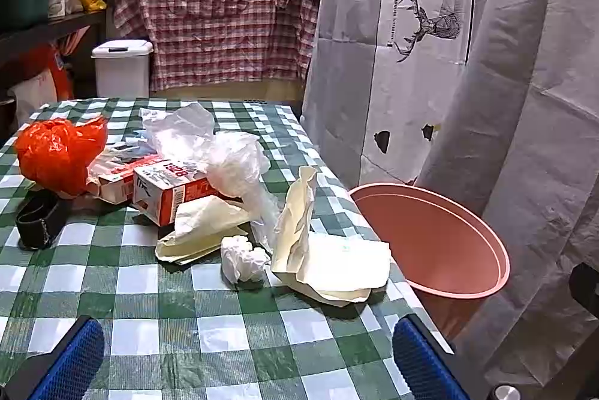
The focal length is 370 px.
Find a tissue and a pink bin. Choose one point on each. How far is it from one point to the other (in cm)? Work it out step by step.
Tissue: at (244, 262), depth ~ 27.7 cm
Pink bin: at (451, 257), depth ~ 52.1 cm
Difference across the image ~ 32.4 cm
Depth difference = 52.1 - 27.7 = 24.4 cm
Total distance = sqrt(difference across the image**2 + depth difference**2) = sqrt(32.4**2 + 24.4**2) = 40.6 cm
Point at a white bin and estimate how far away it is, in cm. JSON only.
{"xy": [121, 62], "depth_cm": 108.6}
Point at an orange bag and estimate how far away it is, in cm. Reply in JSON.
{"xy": [54, 151], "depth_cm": 30.3}
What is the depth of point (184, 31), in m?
1.264
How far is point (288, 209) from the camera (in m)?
0.278
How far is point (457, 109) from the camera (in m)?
0.542
